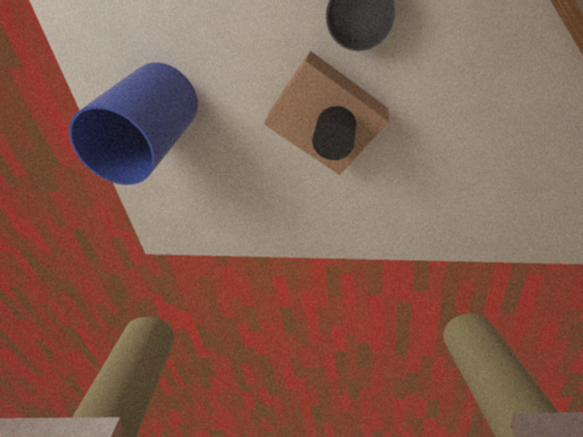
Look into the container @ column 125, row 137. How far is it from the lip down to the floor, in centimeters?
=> 9.9 cm
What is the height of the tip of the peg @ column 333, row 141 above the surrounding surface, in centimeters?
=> 3.3 cm
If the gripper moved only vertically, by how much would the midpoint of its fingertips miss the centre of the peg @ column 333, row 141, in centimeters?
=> 7.3 cm
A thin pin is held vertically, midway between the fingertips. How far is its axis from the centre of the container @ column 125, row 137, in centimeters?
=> 20.3 cm
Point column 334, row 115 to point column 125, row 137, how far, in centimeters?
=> 20.7 cm
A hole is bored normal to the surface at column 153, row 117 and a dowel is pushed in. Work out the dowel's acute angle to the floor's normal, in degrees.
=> 90 degrees
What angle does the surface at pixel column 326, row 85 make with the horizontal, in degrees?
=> 0 degrees
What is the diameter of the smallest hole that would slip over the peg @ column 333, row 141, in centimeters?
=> 3.6 cm
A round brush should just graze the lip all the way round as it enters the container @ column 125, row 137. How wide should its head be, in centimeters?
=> 6.9 cm
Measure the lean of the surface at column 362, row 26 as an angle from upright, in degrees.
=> 90 degrees
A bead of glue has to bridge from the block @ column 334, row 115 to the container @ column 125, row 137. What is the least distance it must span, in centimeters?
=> 7.4 cm
